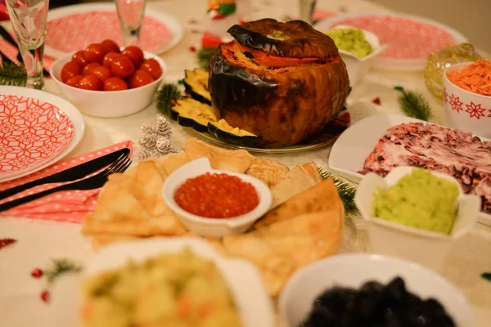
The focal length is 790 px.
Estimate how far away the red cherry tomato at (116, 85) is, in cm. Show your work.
Opposite edges: (102, 84), (127, 83)
Real span ≈ 3.1 cm
Span in the image = √((127 − 102)² + (84 − 83)²) = 25 px
Depth = focal length × real span / span in the image = 790 × 3.1 / 25 = 98.0 cm
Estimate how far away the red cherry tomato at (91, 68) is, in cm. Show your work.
Opposite edges: (83, 74), (97, 62)
Real span ≈ 2.4 cm
Span in the image = √((97 − 83)² + (74 − 62)²) = 18 px
Depth = focal length × real span / span in the image = 790 × 2.4 / 18 = 105.3 cm
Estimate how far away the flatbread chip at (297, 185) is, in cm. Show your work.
Opposite edges: (271, 194), (318, 168)
Real span ≈ 5.8 cm
Span in the image = √((318 − 271)² + (194 − 168)²) = 54 px
Depth = focal length × real span / span in the image = 790 × 5.8 / 54 = 84.9 cm
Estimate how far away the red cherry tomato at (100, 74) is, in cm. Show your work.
Opposite edges: (95, 67), (108, 78)
Real span ≈ 2.3 cm
Span in the image = √((108 − 95)² + (78 − 67)²) = 17 px
Depth = focal length × real span / span in the image = 790 × 2.3 / 17 = 106.9 cm
